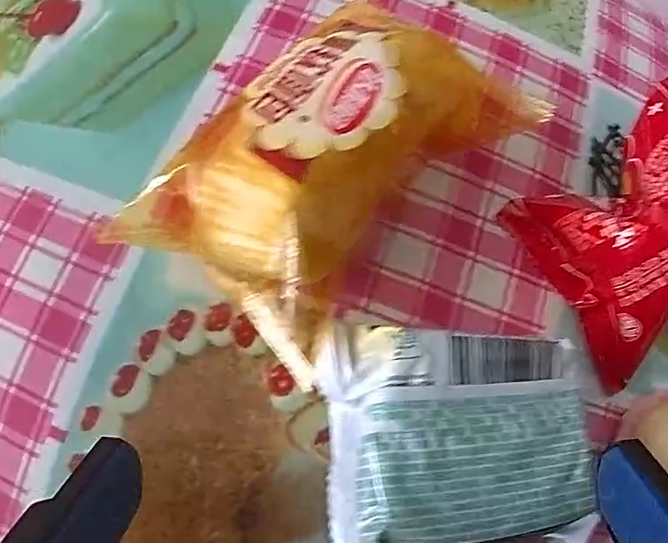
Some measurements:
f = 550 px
Looking at this photo, what's the depth of the point at (124, 366) (cm)? Answer: 13 cm
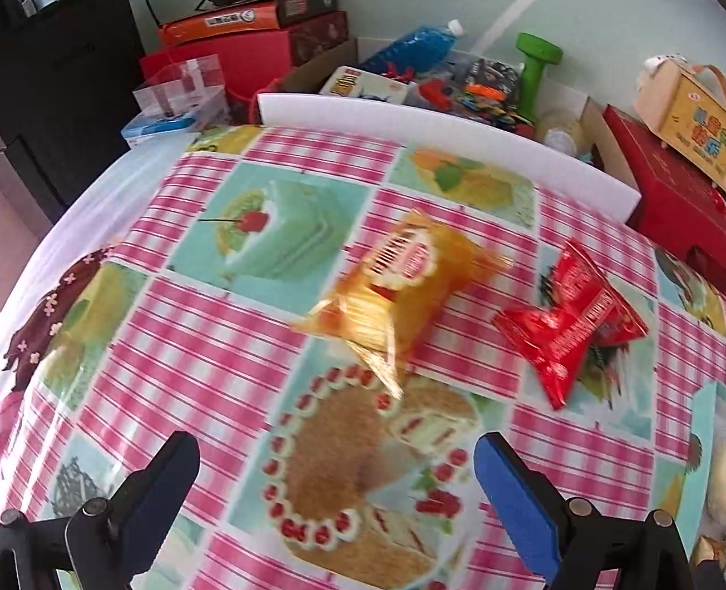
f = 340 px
Looking at this photo, what's the depth of the pink checked tablecloth at (236, 347) (cm)? Answer: 19 cm
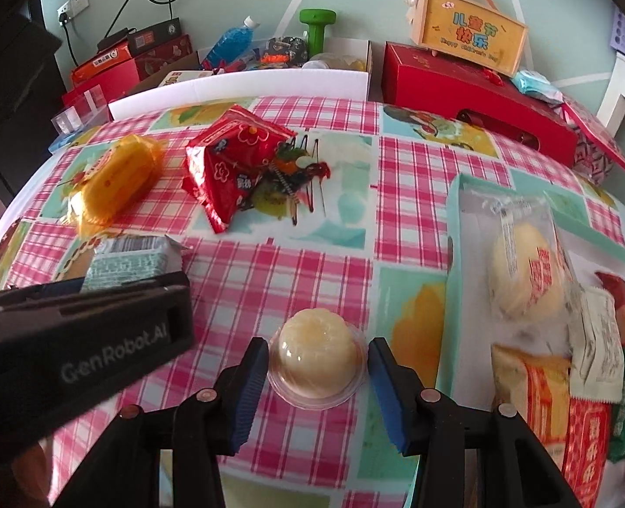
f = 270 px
Looking at this photo, what's the depth of the pale jelly cup at (315, 364) (cm)? Answer: 10 cm
